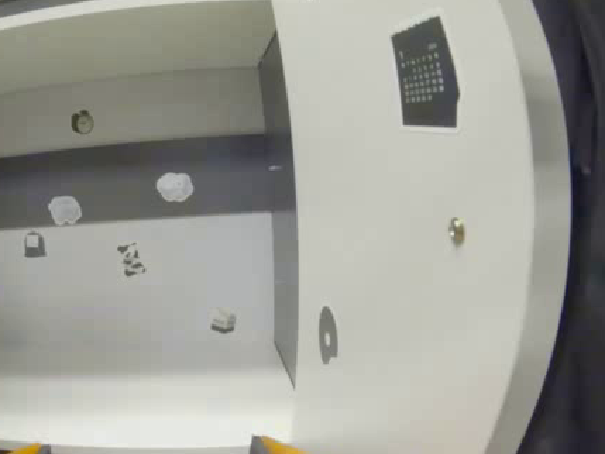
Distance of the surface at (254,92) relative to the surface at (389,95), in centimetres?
about 47.8 cm
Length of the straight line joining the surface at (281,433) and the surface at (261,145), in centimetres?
about 42.5 cm
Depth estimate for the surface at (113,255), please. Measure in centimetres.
about 60.6 cm
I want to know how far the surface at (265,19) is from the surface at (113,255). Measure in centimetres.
about 41.9 cm
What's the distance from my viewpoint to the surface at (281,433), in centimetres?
about 42.9 cm
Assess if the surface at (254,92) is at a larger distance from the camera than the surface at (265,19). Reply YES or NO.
YES
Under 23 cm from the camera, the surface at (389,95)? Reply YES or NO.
YES
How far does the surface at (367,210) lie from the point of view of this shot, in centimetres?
about 22.6 cm
